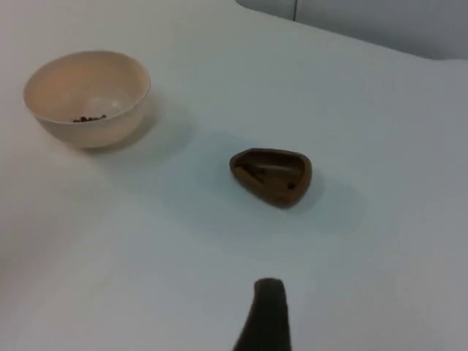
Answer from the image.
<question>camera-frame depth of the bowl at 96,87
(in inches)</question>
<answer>23.4 inches</answer>
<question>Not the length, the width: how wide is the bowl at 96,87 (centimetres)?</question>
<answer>13.8 centimetres</answer>
